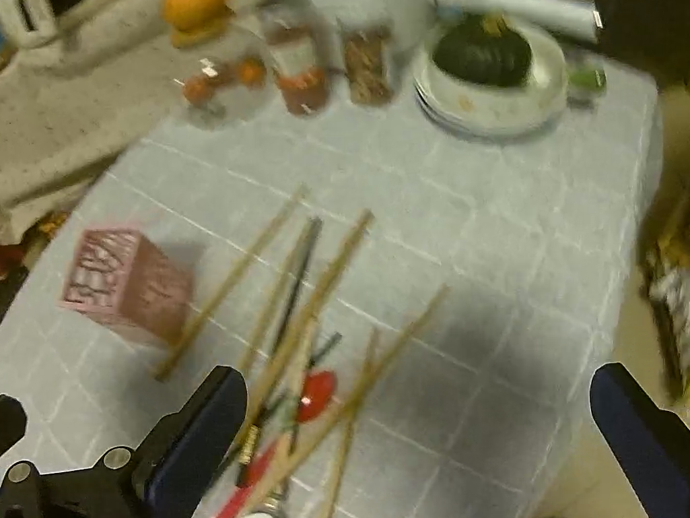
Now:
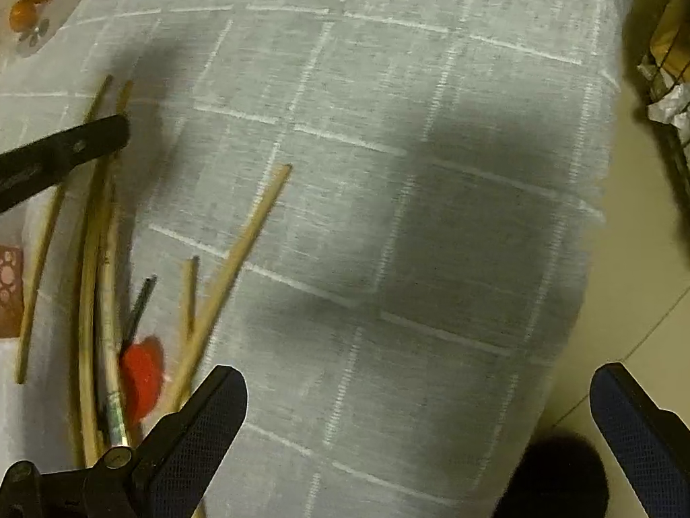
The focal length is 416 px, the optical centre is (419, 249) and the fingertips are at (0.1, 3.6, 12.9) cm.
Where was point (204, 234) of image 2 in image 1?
[384, 316]
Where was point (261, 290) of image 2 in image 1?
[420, 354]
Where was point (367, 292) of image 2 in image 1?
[486, 365]
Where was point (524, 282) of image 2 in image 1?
[570, 371]
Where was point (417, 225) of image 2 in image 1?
[517, 334]
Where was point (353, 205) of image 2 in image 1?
[483, 317]
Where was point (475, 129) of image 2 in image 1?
[552, 287]
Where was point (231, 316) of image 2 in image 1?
[396, 366]
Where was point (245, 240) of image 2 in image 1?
[415, 325]
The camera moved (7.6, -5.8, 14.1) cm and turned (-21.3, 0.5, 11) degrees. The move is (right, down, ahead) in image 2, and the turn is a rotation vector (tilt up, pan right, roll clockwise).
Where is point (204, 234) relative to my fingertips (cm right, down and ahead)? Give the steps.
In image 1: (384, 316)
Lens distortion: too large to triangulate
Depth ≈ 18.7 cm
Right of the camera ≈ -10.7 cm
Down from the camera ≈ -0.8 cm
Offset = (right, down, depth) - fingertips = (-10.7, -0.8, 18.7) - (0.1, 3.6, 12.9) = (-10.8, -4.4, 5.8) cm
If I closed now, would that point be between the fingertips? no
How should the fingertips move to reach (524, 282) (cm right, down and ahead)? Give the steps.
In image 1: (570, 371)
Lens distortion: too large to triangulate
Depth ≈ 17.1 cm
Right of the camera = (x - centre x) × depth / focal length = (524 - 419) × 17.1 / 416 = 4.3 cm
Down from the camera = (y - centre y) × depth / focal length = (282 - 249) × 17.1 / 416 = 1.4 cm
Offset = (right, down, depth) - fingertips = (4.3, 1.4, 17.1) - (0.1, 3.6, 12.9) = (4.2, -2.2, 4.2) cm
If I closed now, would that point be between the fingertips? no
